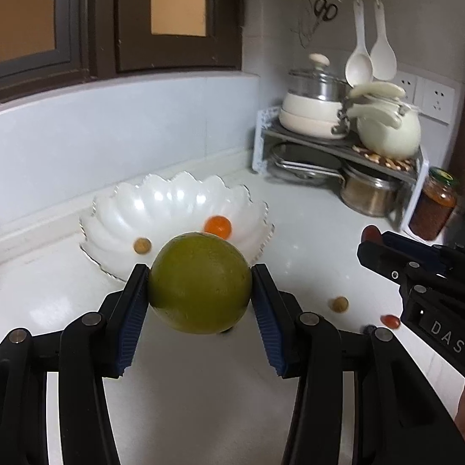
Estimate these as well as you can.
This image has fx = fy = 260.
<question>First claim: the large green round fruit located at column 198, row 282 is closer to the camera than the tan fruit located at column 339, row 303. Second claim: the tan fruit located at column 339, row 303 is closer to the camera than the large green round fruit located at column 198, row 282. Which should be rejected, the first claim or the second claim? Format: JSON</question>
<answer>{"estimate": "the second claim"}</answer>
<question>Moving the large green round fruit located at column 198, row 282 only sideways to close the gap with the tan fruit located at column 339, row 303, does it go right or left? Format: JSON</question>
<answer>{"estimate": "right"}</answer>
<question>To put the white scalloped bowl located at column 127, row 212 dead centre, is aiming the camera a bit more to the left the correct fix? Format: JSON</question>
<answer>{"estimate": "yes"}</answer>
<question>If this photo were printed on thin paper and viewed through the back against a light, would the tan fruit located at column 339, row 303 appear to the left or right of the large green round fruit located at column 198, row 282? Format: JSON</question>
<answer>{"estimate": "left"}</answer>
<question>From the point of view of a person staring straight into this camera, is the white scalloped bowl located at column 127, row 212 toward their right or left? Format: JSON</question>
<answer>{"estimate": "right"}</answer>
